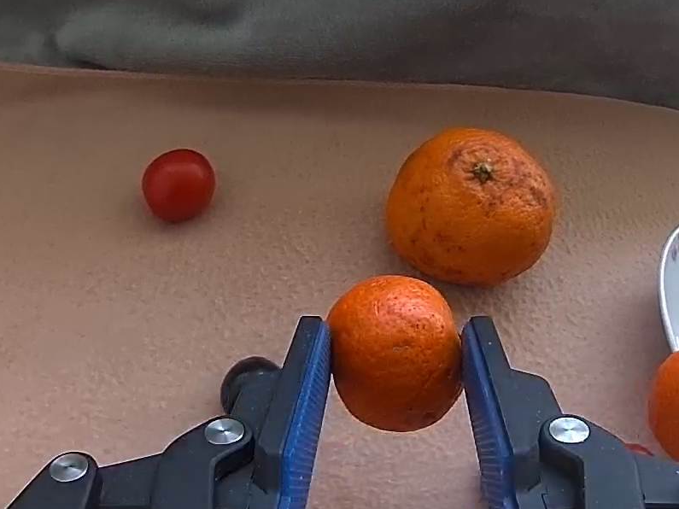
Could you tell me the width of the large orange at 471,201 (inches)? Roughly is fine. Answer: I'd say 3 inches.
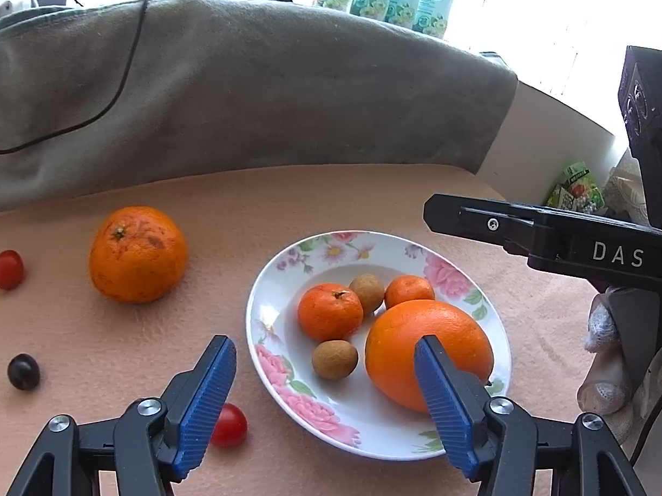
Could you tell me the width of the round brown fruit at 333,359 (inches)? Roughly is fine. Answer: I'd say 1 inch.
